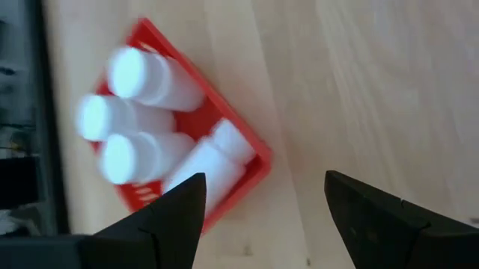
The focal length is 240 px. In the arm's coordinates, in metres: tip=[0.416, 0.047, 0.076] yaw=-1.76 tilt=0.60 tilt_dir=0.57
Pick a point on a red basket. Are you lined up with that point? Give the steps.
Red basket: at (195, 122)
Where the gripper would land if it went straight down: (301, 169)
Offset right in the picture ≈ -0.094 m
Offset up in the picture ≈ 0.041 m
Picture right, in the arm's axes = (cos(yaw), sin(yaw)) = (cos(-1.76), sin(-1.76)) = (-0.188, -0.982)
Picture up, in the arm's axes = (-sin(yaw), cos(yaw)) = (0.982, -0.188)
Move = offset right × picture right + offset up × picture up = -0.094 × (-0.188, -0.982) + 0.041 × (0.982, -0.188) = (0.058, 0.085) m
New position = tip + move = (0.416, 0.047) + (0.058, 0.085) = (0.474, 0.132) m
Length of the move = √(0.058² + 0.085²) = 0.103 m
Lined up (within 0.02 m)? 0.103 ≥ 0.02, so no
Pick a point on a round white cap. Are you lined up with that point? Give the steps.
Round white cap: at (127, 68)
Where the gripper would land if it went straight down: (301, 169)
Offset right in the picture ≈ -0.098 m
Offset up in the picture ≈ 0.069 m
Picture right, in the arm's axes = (cos(yaw), sin(yaw)) = (cos(-1.76), sin(-1.76)) = (-0.188, -0.982)
Picture up, in the arm's axes = (-sin(yaw), cos(yaw)) = (0.982, -0.188)
Move = offset right × picture right + offset up × picture up = -0.098 × (-0.188, -0.982) + 0.069 × (0.982, -0.188) = (0.086, 0.083) m
New position = tip + move = (0.416, 0.047) + (0.086, 0.083) = (0.502, 0.130) m
Length of the move = √(0.086² + 0.083²) = 0.120 m
Lined up (within 0.02 m)? 0.120 ≥ 0.02, so no
